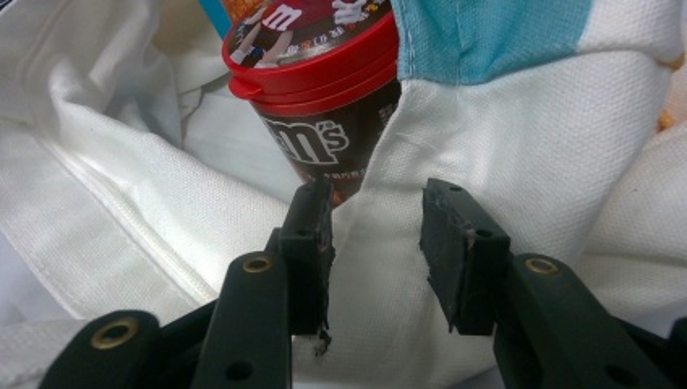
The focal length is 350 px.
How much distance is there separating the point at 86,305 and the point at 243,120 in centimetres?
13.8

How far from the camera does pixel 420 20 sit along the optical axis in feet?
0.300

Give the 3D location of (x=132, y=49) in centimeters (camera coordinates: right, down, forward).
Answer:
(-11.6, -8.0, 19.3)

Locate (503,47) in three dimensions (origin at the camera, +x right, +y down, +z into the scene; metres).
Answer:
(0.043, -0.039, 0.093)

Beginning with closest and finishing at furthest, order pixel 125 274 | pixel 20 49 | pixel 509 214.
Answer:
1. pixel 509 214
2. pixel 125 274
3. pixel 20 49

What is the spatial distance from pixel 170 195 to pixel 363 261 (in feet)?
0.249

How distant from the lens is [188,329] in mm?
64

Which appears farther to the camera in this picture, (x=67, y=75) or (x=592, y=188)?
(x=67, y=75)

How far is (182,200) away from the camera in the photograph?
126 mm

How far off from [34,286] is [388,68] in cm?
22.1

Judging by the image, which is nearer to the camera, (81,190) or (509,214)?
(509,214)

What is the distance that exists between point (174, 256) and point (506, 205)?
11.1 centimetres

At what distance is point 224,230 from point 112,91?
128mm

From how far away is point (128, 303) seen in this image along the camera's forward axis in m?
0.123

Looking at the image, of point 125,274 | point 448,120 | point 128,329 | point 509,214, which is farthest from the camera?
point 125,274

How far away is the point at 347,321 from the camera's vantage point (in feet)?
0.335

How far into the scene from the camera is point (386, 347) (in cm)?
10.2

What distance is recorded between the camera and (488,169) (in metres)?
0.098

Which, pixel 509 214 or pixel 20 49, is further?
pixel 20 49

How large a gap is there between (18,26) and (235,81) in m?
0.137

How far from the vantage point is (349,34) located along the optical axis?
3.58 inches

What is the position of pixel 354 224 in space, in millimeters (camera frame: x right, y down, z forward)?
(3, 9, 101)

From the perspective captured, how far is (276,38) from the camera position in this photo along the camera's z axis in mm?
100
